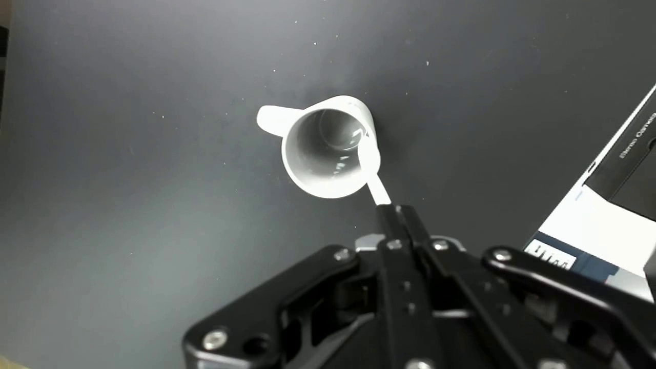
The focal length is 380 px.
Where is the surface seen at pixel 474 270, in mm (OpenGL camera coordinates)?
(40, -24, -106)

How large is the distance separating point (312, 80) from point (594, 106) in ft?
1.01

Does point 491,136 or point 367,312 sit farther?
point 491,136

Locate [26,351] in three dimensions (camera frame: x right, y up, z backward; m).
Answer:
(-0.534, -0.290, -0.662)

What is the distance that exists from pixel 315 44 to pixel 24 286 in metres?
0.61

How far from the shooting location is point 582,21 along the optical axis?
14.97 inches

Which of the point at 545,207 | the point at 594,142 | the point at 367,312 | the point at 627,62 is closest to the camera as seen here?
the point at 367,312

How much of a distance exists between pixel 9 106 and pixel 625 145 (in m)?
0.86

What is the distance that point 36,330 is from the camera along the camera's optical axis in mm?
642

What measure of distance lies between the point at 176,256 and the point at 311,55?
1.136 feet

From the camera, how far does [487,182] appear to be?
1.481ft

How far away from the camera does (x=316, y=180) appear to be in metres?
0.36

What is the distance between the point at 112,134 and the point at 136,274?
0.22 meters

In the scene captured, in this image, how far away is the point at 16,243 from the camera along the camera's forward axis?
584mm

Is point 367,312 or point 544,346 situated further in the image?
point 367,312

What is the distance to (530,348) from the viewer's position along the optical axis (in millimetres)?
74

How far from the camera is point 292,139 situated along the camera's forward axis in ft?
1.17

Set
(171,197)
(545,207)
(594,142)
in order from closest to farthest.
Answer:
1. (594,142)
2. (545,207)
3. (171,197)

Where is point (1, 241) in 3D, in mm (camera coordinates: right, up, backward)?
(-512, -86, -587)

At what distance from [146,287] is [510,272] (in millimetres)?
585

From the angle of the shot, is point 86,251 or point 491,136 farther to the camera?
point 86,251

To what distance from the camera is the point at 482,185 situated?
45.3 centimetres

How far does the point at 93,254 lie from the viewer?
0.57 m
